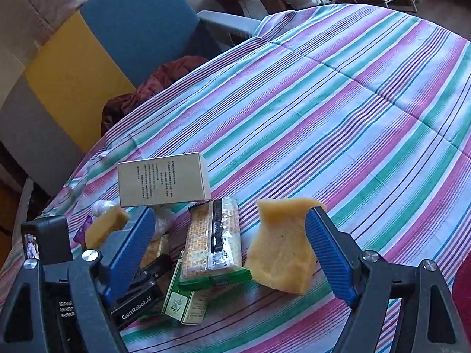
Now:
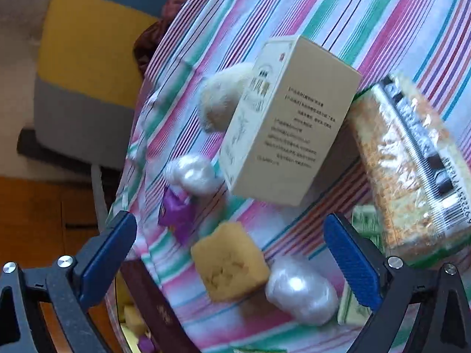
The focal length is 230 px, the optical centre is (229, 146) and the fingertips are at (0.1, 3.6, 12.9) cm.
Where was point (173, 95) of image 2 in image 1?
[117, 158]
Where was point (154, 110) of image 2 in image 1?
[100, 163]
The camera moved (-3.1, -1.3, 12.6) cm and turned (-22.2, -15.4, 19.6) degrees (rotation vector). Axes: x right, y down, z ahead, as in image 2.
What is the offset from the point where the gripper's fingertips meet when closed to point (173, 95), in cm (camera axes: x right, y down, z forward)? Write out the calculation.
In image 1: (117, 158)
Lens distortion: too large to triangulate
Estimated depth ≈ 30.4 cm
Right of the camera ≈ -7.7 cm
Down from the camera ≈ -7.0 cm
From the fingertips = (right, down, depth) - fingertips = (-7.7, -7.0, 30.4) - (0.1, 3.6, 12.9) = (-7.8, -10.6, 17.5) cm
Between the fingers? no
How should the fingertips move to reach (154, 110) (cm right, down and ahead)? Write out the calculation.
In image 1: (100, 163)
Lens distortion: too large to triangulate
Estimated depth ≈ 31.8 cm
Right of the camera ≈ -10.9 cm
Down from the camera ≈ -5.1 cm
From the fingertips = (right, down, depth) - fingertips = (-10.9, -5.1, 31.8) - (0.1, 3.6, 12.9) = (-11.0, -8.7, 18.9) cm
Between the fingers? no
